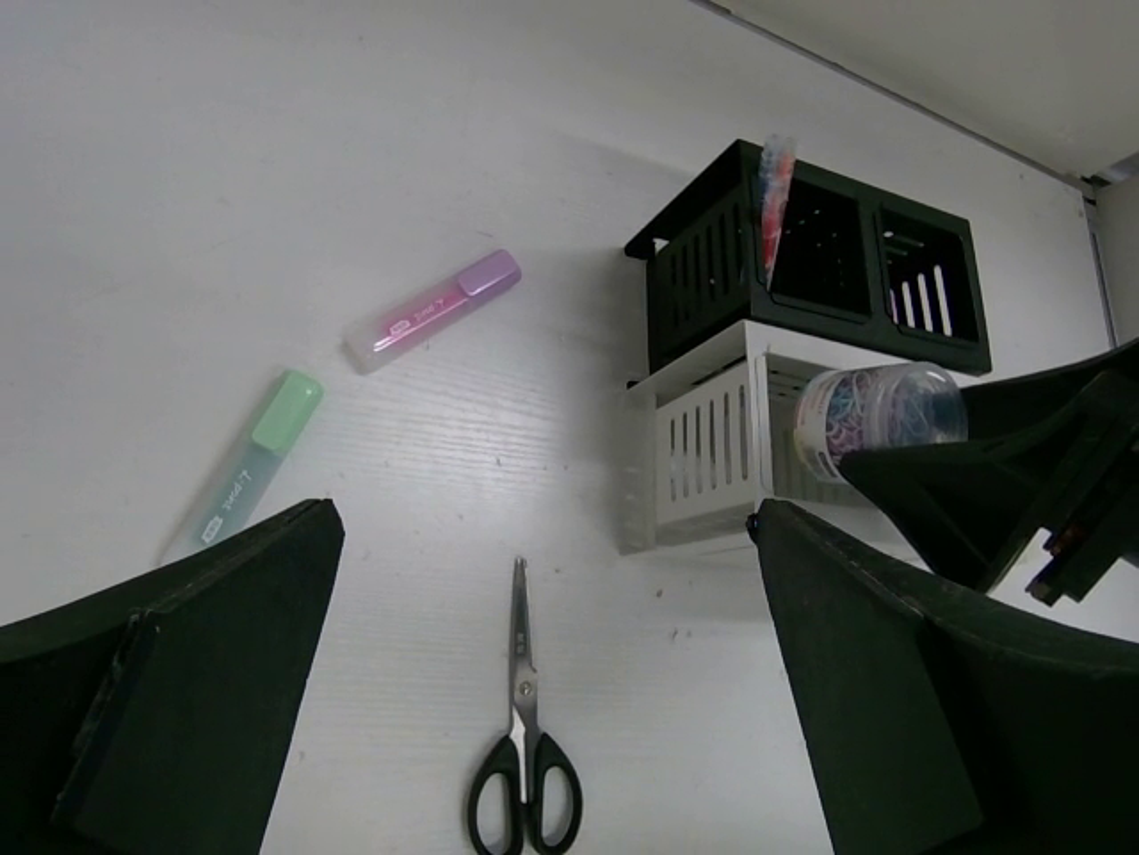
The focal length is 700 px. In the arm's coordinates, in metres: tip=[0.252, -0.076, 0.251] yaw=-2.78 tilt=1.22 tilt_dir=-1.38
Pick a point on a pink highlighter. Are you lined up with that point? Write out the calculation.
Pink highlighter: at (378, 339)
Going straight down, the gripper lands at: (369, 593)
Offset right in the picture ≈ -0.007 m
Offset up in the picture ≈ 0.136 m
Picture right, in the arm's axes = (cos(yaw), sin(yaw)) = (cos(-2.78), sin(-2.78)) = (-0.935, -0.354)
Picture up, in the arm's axes = (-sin(yaw), cos(yaw)) = (0.354, -0.935)
Move = offset right × picture right + offset up × picture up = -0.007 × (-0.935, -0.354) + 0.136 × (0.354, -0.935) = (0.055, -0.125) m
Target = tip + move = (0.252, -0.076) + (0.055, -0.125) = (0.307, -0.201) m
Length of the move = √(0.055² + (-0.125)²) = 0.137 m
Lined up (within 0.02 m)? 0.137 ≥ 0.02, so no
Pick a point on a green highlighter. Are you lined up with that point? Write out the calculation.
Green highlighter: at (232, 497)
Going straight down, the gripper lands at: (369, 593)
Offset right in the picture ≈ -0.070 m
Offset up in the picture ≈ 0.043 m
Picture right, in the arm's axes = (cos(yaw), sin(yaw)) = (cos(-2.78), sin(-2.78)) = (-0.935, -0.354)
Picture up, in the arm's axes = (-sin(yaw), cos(yaw)) = (0.354, -0.935)
Move = offset right × picture right + offset up × picture up = -0.070 × (-0.935, -0.354) + 0.043 × (0.354, -0.935) = (0.081, -0.015) m
Target = tip + move = (0.252, -0.076) + (0.081, -0.015) = (0.333, -0.091) m
Length of the move = √(0.081² + (-0.015)²) = 0.082 m
Lined up (within 0.02 m)? 0.082 ≥ 0.02, so no
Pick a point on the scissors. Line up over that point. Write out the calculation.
Scissors: at (527, 752)
Going straight down, the gripper lands at: (369, 593)
Offset right in the picture ≈ 0.088 m
Offset up in the picture ≈ -0.083 m
Picture right, in the arm's axes = (cos(yaw), sin(yaw)) = (cos(-2.78), sin(-2.78)) = (-0.935, -0.354)
Picture up, in the arm's axes = (-sin(yaw), cos(yaw)) = (0.354, -0.935)
Move = offset right × picture right + offset up × picture up = 0.088 × (-0.935, -0.354) + (-0.083) × (0.354, -0.935) = (-0.112, 0.046) m
Target = tip + move = (0.252, -0.076) + (-0.112, 0.046) = (0.140, -0.030) m
Length of the move = √((-0.112)² + 0.046²) = 0.121 m
Lined up before the move (within 0.02 m)? 0.121 ≥ 0.02, so no
